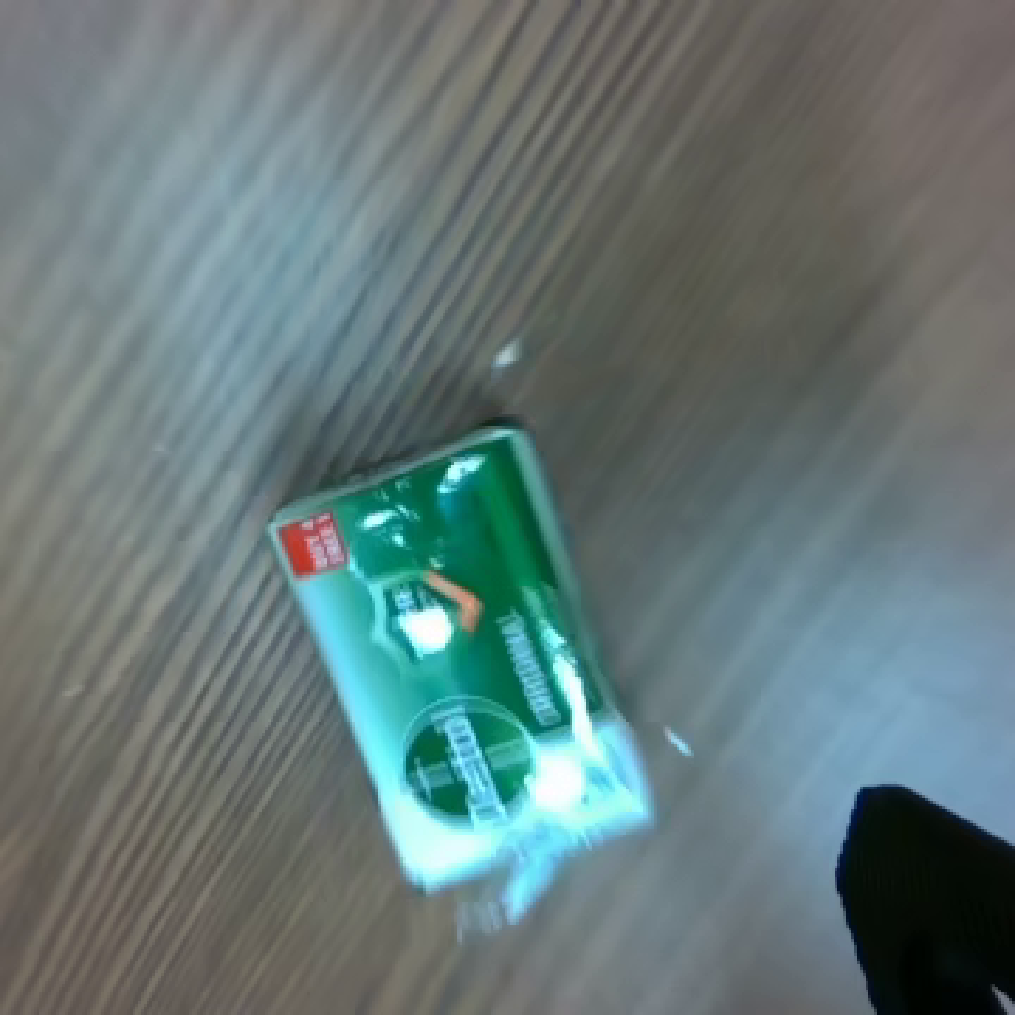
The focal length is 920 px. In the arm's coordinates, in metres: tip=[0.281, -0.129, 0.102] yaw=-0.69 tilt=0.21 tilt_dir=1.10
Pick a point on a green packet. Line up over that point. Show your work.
Green packet: pixel (421, 554)
Spot straight below the gripper: (415, 578)
Gap right in the image ≈ 0.001 m
Gap up in the image ≈ 0.006 m
Image right, in the arm's axes = (cos(yaw), sin(yaw)) = (cos(-0.69), sin(-0.69)) = (0.771, -0.637)
Image up, in the arm's axes = (-sin(yaw), cos(yaw)) = (0.637, 0.771)
Move = gap right · image right + gap up · image up = 0.001 · (0.771, -0.637) + 0.006 · (0.637, 0.771) = (0.005, 0.004) m
Goal = tip + move = (0.281, -0.129) + (0.005, 0.004) = (0.286, -0.125) m
Length of the move = √(0.005² + 0.004²) = 0.006 m
Lined up before moving (within 0.02 m)? 0.006 < 0.02, so yes
